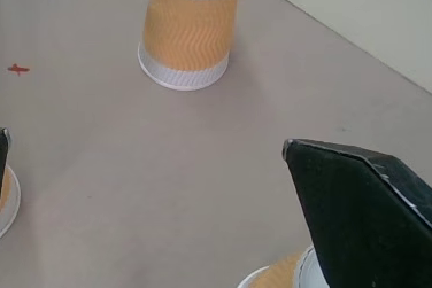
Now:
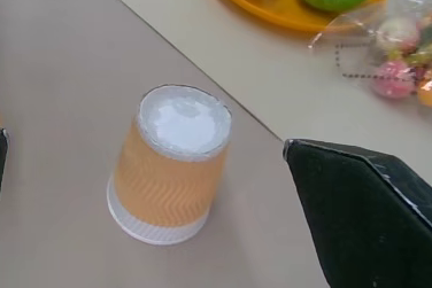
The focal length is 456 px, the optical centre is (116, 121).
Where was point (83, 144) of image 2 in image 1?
[111, 20]
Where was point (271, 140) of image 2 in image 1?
[279, 3]
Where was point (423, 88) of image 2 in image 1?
out of view
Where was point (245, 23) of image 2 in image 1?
out of view
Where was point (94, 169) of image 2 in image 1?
[124, 39]
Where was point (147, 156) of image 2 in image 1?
[170, 1]
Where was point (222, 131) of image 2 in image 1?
out of view
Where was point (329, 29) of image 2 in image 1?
out of view
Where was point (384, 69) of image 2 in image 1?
out of view
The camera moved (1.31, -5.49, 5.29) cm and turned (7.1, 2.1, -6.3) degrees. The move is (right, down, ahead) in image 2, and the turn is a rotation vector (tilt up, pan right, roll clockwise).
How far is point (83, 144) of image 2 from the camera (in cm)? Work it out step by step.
In image 1: (111, 20)
Lens distortion: small
Without the rotation = (111, 20) rotated by (-7.1, -2.1, 6.3) degrees = (102, 77)
Parallax in y = 77 - 144 = -67 px
Pixels from centre = 77 - 121 = -44 px
Depth = (focal length × move down - pixels from centre × move ahead) / parallax = (456 × (-5.49) - (-44) × 5.29) / (-67) = (-2503.44 - (-232.76)) / (-67) = -2270.68 / (-67) = 33.9 cm
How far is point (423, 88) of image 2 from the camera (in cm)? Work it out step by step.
In image 1: out of view, so can't triangulate
Depth ≈ 38.2 cm
